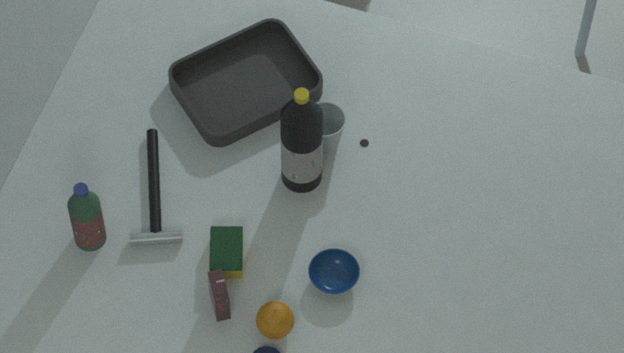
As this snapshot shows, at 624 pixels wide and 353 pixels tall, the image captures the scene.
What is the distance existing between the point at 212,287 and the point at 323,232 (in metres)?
0.303

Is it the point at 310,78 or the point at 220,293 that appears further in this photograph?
the point at 310,78

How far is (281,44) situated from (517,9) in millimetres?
1112

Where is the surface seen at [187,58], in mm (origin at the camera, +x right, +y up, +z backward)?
(-277, 262, -3813)

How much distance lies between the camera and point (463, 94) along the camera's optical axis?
3.822 meters

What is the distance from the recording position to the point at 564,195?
3.684 m

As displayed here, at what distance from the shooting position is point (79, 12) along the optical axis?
15.640 feet

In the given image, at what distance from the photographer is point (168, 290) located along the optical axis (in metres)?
3.558

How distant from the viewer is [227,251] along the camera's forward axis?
11.683 feet

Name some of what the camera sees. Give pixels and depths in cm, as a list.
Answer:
- bowl (333, 271): 357.9 cm
- box (218, 295): 345.1 cm

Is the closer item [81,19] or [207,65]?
[207,65]

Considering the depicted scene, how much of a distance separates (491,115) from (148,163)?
29.99 inches

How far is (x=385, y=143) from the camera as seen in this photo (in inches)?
147.76

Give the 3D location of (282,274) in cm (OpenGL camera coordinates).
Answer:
(-6.2, -20.5, -357.9)

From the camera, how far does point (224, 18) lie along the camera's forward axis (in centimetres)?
393.1

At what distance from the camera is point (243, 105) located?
12.466 feet

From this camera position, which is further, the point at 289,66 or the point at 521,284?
the point at 289,66

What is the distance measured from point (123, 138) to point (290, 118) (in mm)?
462
